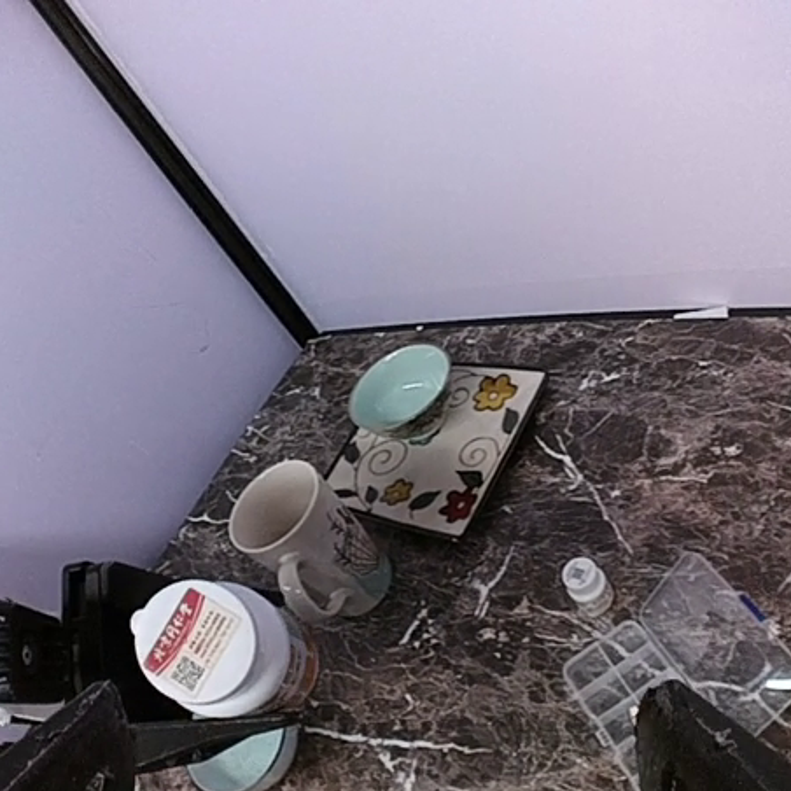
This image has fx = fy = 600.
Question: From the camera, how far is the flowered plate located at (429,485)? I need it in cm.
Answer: It's about 59.2cm away.

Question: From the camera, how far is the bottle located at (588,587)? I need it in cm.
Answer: It's about 39.4cm away.

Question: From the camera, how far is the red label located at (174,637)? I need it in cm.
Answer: It's about 16.9cm away.

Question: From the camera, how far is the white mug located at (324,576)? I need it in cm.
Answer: It's about 48.3cm away.

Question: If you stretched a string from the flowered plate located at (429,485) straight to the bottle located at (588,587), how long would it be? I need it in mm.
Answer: Just about 227mm.

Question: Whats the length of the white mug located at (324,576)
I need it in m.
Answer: About 0.155m, I think.

